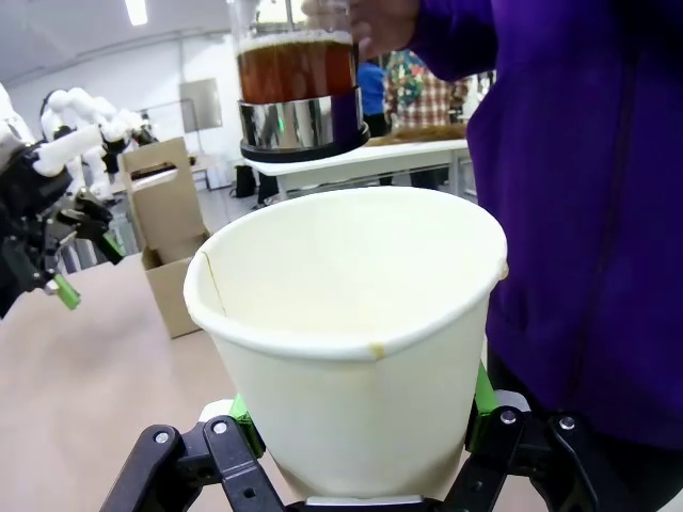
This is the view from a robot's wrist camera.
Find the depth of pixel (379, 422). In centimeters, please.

7.5 cm

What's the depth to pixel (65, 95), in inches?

58.6 in

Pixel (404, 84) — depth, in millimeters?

2148 mm

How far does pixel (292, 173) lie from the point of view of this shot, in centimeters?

150.2 cm

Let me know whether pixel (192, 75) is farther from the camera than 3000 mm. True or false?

true

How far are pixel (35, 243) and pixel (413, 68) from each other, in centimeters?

224.1 cm

